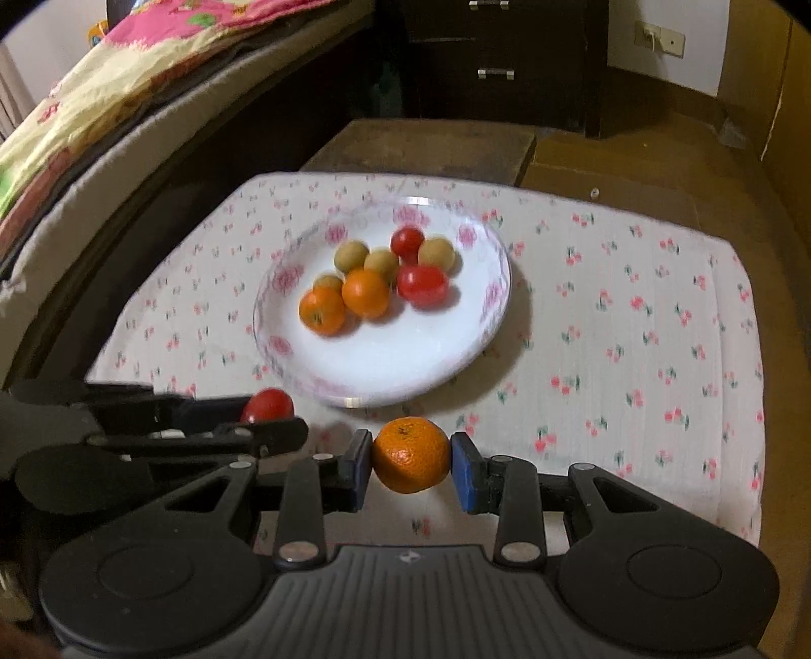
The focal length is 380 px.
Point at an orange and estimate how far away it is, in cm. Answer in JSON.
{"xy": [412, 449], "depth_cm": 13.4}
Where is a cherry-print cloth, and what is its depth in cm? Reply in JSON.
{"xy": [623, 355], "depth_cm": 22.7}
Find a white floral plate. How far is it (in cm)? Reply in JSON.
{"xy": [390, 360], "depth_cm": 25.4}
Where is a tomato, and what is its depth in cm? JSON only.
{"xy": [271, 403], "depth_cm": 19.3}
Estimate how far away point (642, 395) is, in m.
0.210
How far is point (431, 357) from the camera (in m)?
0.247
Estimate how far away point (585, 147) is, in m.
0.784
